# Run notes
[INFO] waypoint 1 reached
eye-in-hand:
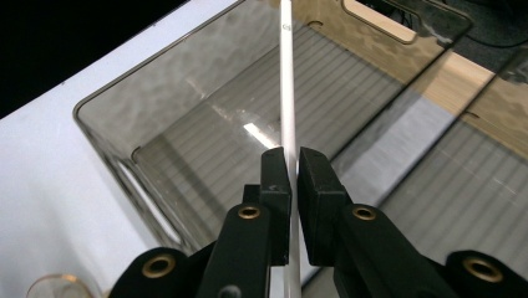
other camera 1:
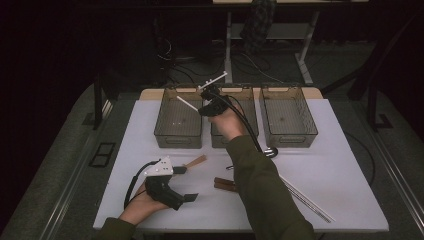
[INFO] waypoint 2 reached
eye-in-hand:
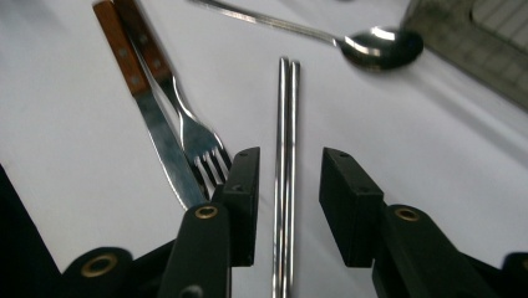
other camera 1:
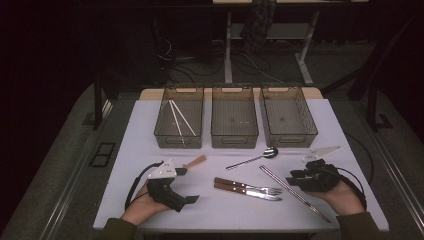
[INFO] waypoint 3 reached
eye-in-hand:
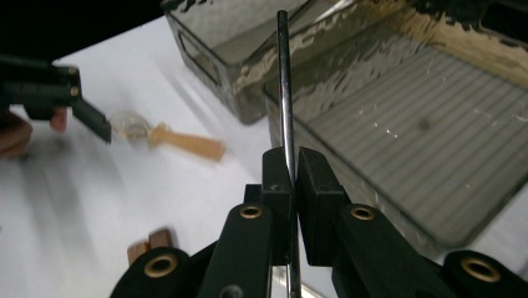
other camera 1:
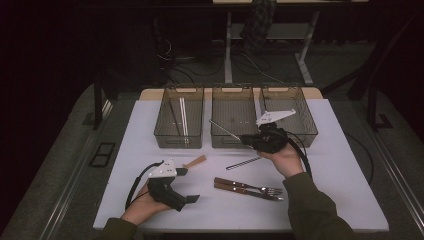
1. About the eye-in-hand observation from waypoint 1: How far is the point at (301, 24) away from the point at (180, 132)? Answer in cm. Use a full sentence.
The distance from the point at (301, 24) to the point at (180, 132) is 18.4 cm.
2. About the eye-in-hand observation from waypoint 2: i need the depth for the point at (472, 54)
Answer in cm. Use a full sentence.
From the look of it, the point at (472, 54) is 16.2 cm from the camera.
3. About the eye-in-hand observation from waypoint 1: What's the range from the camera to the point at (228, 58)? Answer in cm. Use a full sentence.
From where the picture was taken, the point at (228, 58) is about 26.3 cm away.
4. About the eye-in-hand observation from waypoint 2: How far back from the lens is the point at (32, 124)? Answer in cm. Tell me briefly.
The depth of the point at (32, 124) is 19.0 cm.
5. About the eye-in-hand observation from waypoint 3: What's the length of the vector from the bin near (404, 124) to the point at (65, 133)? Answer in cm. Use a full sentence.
From the bin near (404, 124) to the point at (65, 133) it is 35.9 cm.
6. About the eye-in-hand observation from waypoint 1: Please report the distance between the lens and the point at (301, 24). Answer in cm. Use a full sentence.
Measured from the camera, the point at (301, 24) is 31.0 cm away.
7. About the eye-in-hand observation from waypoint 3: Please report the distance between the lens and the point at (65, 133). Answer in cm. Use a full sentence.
The camera sees the point at (65, 133) at a depth of 30.1 cm.
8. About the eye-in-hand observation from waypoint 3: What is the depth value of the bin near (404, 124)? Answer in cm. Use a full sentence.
From where the picture was taken, the bin near (404, 124) is about 25.9 cm away.
